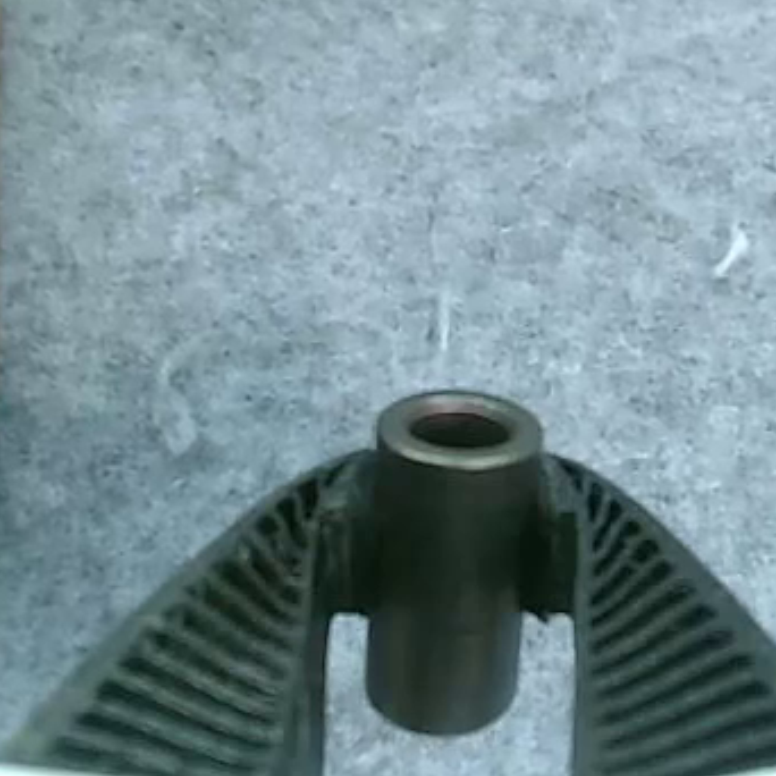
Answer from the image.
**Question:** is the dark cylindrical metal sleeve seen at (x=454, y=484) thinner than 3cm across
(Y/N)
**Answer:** Y

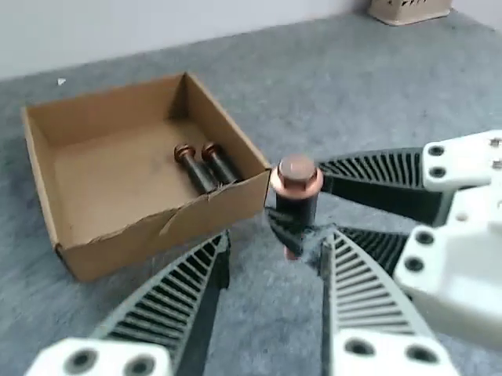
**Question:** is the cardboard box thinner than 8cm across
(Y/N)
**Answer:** N

